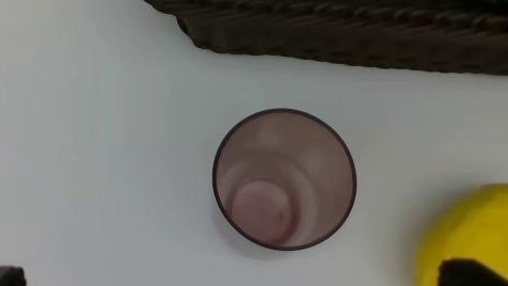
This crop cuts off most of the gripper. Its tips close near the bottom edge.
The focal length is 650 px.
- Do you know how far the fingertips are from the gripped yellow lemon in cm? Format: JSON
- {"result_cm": 26.8}
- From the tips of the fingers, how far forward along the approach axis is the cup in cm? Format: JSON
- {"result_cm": 26.1}
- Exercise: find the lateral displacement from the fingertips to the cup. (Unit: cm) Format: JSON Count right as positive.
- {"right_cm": 4.3}
